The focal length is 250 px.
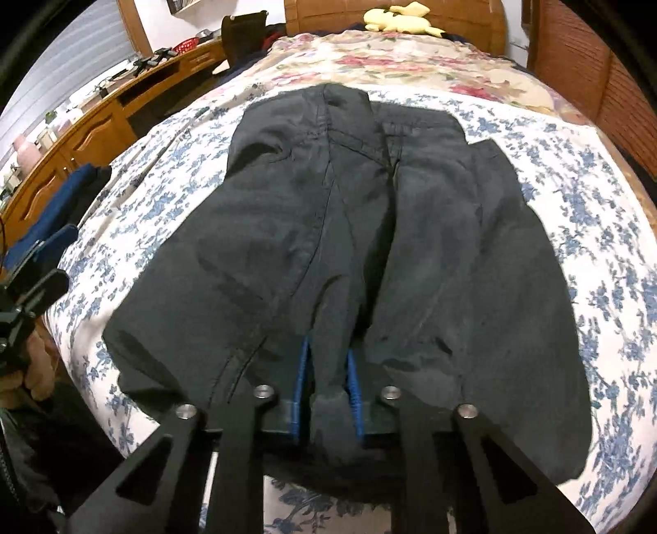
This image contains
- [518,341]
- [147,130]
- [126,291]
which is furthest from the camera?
[147,130]

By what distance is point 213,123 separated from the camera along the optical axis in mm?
437

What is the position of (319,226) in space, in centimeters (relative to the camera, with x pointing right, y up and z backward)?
(-0.7, 3.3, -14.7)

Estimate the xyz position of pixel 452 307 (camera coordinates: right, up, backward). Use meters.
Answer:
(0.074, -0.015, -0.143)

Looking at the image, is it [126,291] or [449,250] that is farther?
[126,291]

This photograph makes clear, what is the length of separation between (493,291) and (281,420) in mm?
154

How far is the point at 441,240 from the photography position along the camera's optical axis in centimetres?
15.8

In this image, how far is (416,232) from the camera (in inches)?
6.23

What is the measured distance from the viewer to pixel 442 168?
0.186 meters

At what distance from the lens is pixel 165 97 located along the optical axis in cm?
91.2

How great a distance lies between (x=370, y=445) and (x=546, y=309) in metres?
0.162

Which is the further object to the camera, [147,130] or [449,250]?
[147,130]

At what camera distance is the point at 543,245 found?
0.530 feet

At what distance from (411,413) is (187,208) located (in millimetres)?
322

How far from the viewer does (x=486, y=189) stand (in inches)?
7.44

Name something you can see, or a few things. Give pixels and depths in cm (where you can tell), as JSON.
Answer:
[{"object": "wooden desk", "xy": [82, 136]}, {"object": "trousers", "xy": [288, 214], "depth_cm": 15.1}]

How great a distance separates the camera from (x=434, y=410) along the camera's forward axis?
0.216 ft

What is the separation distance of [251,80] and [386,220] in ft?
2.922
